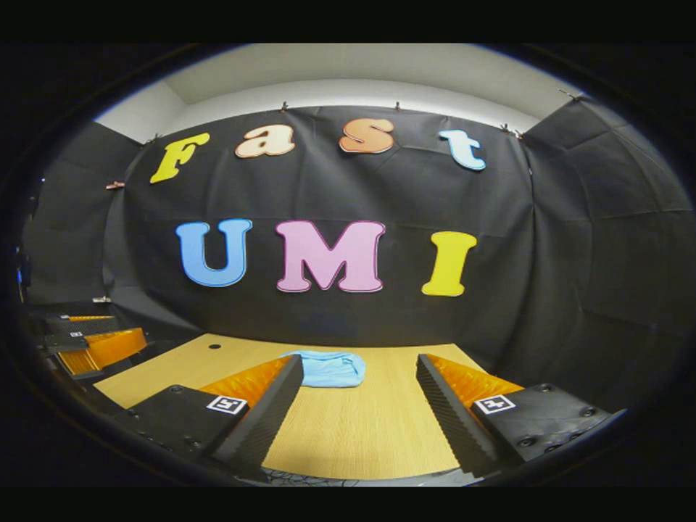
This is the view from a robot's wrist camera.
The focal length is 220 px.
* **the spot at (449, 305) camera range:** 75.8cm
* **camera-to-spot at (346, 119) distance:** 60.0cm
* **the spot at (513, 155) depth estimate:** 58.3cm
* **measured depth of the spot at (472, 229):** 68.1cm
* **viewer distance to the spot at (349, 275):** 72.7cm
